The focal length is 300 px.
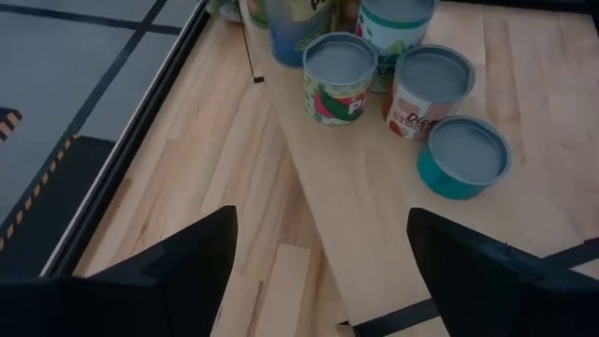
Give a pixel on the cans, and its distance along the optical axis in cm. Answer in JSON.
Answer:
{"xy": [342, 76], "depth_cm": 26.0}

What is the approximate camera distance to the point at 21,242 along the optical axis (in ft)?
4.315

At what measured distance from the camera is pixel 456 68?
260 millimetres

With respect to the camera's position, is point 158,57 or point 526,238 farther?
point 158,57

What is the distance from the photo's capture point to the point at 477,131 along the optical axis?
25.7 centimetres

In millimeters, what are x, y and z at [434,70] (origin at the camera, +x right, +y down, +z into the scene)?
(115, -87, 259)

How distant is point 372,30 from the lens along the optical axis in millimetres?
257

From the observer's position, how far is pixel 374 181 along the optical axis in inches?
10.63

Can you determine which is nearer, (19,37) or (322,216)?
(322,216)

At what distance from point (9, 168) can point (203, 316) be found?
205.9 cm

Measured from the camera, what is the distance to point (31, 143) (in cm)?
159.7

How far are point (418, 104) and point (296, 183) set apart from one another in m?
0.224

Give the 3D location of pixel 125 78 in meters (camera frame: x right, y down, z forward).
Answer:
(-1.050, -0.559, 1.794)

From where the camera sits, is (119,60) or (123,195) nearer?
(123,195)

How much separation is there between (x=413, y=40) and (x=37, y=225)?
172.4cm

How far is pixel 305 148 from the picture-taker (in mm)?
288

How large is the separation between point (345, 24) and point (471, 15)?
420mm

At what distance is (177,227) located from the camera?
412 millimetres
